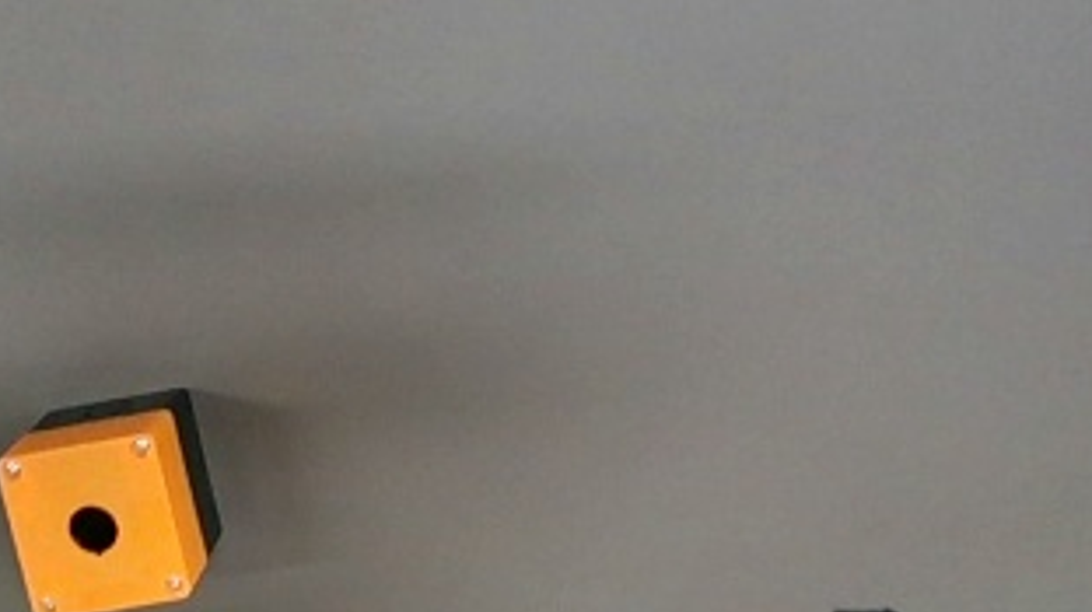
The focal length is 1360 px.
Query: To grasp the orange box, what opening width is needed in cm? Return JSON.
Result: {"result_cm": 8.4}
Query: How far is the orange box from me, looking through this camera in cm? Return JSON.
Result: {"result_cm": 58.2}
